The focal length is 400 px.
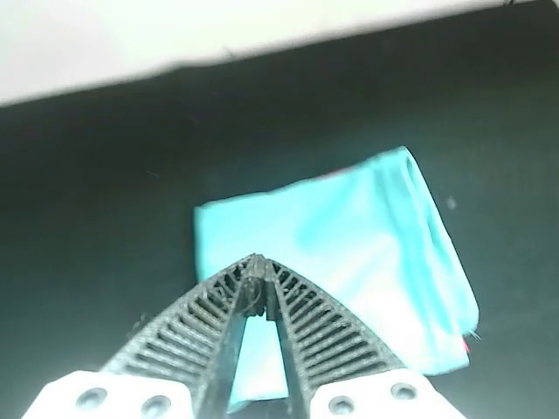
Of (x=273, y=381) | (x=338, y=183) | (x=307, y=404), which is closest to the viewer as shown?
(x=307, y=404)

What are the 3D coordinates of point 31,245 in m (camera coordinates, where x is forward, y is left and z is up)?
(0.321, 0.196, -0.033)

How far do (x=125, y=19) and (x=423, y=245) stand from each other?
30.8cm

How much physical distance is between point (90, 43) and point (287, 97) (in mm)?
182

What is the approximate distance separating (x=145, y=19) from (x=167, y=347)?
33.6cm

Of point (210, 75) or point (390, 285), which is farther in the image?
point (210, 75)

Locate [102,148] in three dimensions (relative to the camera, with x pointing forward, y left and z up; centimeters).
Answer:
(35.4, 15.4, 4.9)

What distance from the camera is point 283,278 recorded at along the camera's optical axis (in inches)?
4.76

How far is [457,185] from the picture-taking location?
334 mm

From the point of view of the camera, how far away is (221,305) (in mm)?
107

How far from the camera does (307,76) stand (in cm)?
37.9

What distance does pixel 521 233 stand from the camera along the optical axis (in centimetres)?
31.8

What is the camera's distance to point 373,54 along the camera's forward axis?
1.268ft

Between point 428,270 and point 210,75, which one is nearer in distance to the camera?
point 428,270

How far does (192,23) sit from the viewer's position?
0.364m

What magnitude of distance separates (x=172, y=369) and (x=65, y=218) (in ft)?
0.947

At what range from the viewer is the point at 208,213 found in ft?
1.061

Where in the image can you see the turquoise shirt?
(349, 253)
